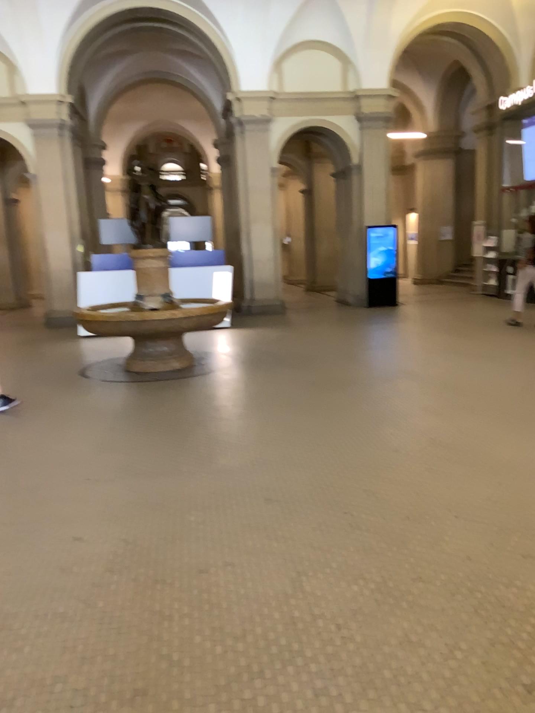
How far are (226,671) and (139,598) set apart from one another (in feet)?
1.96

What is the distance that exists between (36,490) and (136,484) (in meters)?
0.62

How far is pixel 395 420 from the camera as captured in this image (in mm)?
4715

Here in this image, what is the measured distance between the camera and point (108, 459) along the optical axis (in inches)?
165

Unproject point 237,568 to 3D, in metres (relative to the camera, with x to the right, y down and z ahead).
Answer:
(-0.14, 0.97, 2.69)

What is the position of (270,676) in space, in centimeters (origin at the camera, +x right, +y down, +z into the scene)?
(1, 110, 201)

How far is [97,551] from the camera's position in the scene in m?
2.90

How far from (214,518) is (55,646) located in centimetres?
113

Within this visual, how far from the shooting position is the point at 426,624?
2.24 m

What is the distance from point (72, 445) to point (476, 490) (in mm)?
2909

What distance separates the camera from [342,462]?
393cm

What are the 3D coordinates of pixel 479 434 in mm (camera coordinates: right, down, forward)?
(1526, 581, 4289)

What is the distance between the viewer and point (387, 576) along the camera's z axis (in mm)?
2566

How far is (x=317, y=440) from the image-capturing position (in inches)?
173

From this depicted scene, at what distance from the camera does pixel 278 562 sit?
2727mm

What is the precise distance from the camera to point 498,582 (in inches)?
97.8

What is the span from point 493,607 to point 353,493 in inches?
47.6
